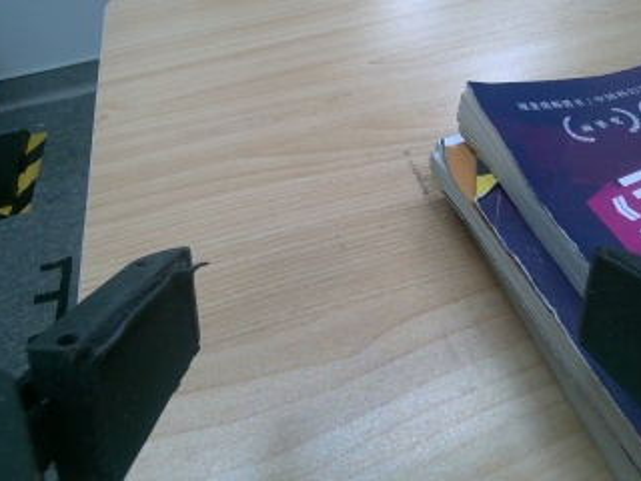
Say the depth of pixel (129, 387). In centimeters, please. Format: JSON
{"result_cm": 6.9}
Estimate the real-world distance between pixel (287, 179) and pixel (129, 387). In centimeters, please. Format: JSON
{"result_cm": 14.5}
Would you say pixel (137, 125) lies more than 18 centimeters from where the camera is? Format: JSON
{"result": true}
